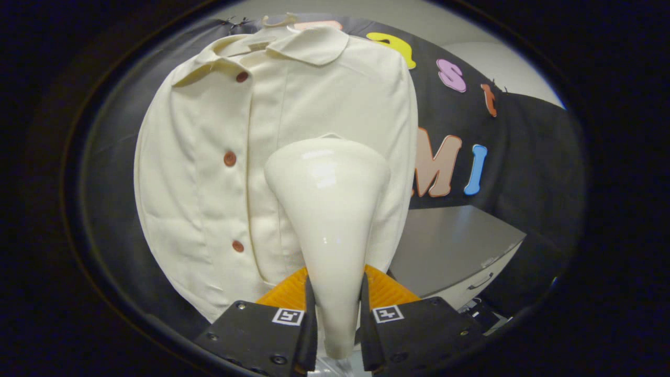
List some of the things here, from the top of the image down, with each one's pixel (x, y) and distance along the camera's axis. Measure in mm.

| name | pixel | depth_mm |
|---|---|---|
| blue letter I | [480, 152] | 617 |
| brown letter M | [433, 173] | 588 |

